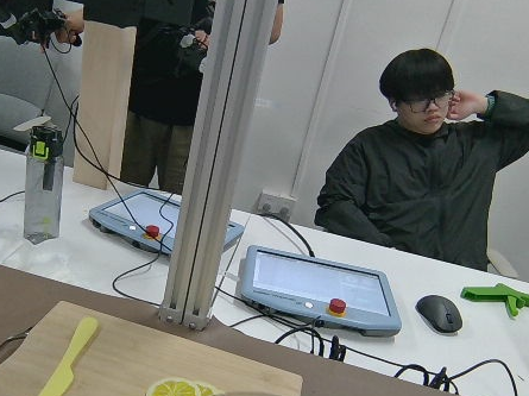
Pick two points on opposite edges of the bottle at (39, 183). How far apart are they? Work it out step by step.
Actual size ~ 6.5 cm
Endpoints: (25, 183), (60, 185)
Apparent size = sqrt((60 - 25)**2 + (185 - 183)**2) = 35 px
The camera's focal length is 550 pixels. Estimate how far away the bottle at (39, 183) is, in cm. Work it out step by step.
Depth = focal length * actual size / apparent size = 550 * 6.5 / 35 = 102.1 cm
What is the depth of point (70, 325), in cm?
68.6
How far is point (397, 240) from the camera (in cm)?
166.7
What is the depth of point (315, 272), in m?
1.131
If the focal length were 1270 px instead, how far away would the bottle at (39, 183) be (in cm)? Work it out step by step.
Depth = focal length * actual size / apparent size = 1270 * 6.5 / 35 = 235.9 cm
